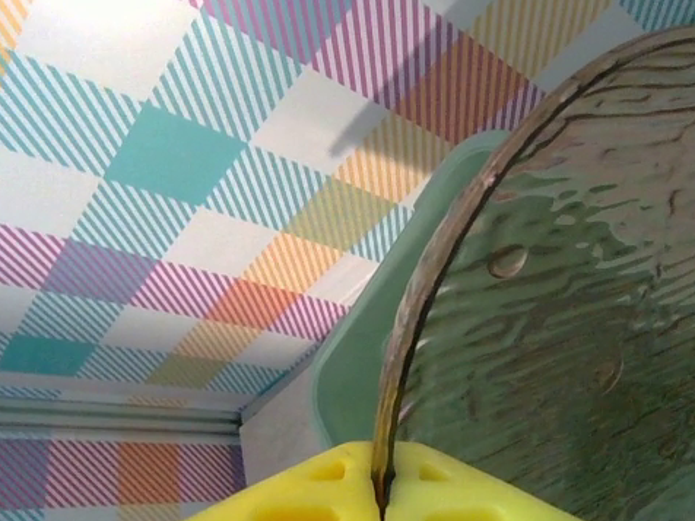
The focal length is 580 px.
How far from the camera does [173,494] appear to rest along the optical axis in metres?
0.826

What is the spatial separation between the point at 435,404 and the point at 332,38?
1.202ft

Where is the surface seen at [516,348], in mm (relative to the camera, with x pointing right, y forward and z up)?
(34, 114, -18)

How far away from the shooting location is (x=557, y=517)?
0.066 metres

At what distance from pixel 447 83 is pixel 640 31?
0.550 feet

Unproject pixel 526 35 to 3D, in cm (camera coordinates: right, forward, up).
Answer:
(14.3, 45.0, 18.0)

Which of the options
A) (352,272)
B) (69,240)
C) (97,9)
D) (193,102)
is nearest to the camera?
(97,9)

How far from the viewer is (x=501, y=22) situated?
436mm

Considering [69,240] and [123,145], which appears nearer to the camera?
[123,145]

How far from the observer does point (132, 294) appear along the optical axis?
621 millimetres

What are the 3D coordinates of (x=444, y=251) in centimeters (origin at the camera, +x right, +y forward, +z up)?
(1.6, 9.4, 0.1)

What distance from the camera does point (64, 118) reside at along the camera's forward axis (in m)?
0.432

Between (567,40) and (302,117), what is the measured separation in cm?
22.7

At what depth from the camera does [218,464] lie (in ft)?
2.938

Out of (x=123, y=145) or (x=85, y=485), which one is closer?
(x=123, y=145)

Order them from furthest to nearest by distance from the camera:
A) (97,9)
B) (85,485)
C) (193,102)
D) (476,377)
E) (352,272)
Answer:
(85,485)
(352,272)
(193,102)
(97,9)
(476,377)

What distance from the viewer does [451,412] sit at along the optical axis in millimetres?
112

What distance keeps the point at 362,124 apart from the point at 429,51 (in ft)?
0.276

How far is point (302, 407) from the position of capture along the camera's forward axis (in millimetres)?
772

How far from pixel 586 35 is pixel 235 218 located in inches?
13.78

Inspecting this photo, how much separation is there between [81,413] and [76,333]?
0.616 ft

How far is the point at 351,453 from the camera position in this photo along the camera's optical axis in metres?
0.085

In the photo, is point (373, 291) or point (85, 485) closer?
point (373, 291)
